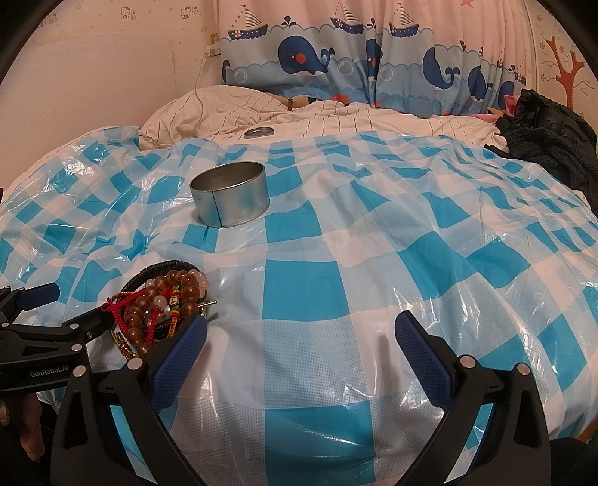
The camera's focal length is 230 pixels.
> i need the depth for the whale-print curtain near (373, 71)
I'd say 79.0 cm.
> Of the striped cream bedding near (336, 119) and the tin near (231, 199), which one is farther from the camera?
The striped cream bedding, I'd say.
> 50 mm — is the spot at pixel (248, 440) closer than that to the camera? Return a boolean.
False
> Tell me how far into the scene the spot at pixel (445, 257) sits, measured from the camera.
The camera is 15.4 cm from the spot at pixel (445, 257).
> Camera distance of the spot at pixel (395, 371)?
Somewhere near 11.1 cm.
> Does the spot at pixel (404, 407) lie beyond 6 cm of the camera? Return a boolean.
True
